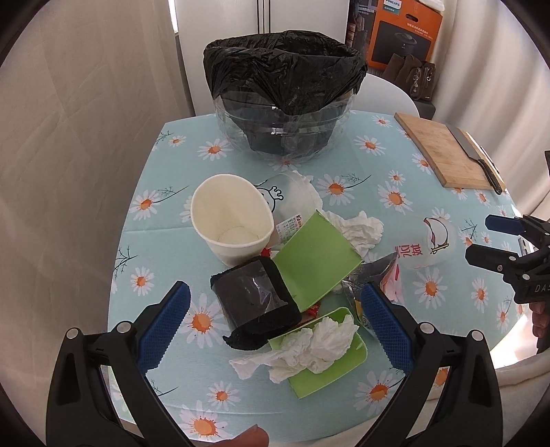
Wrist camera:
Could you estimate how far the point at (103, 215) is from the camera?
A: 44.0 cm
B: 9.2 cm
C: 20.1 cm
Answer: A
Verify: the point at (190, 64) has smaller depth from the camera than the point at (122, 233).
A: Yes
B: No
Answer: B
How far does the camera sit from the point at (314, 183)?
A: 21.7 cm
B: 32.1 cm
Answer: B
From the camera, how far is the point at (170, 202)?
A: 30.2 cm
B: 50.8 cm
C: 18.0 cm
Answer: A
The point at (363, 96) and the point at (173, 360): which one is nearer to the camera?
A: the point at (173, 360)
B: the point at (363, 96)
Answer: A
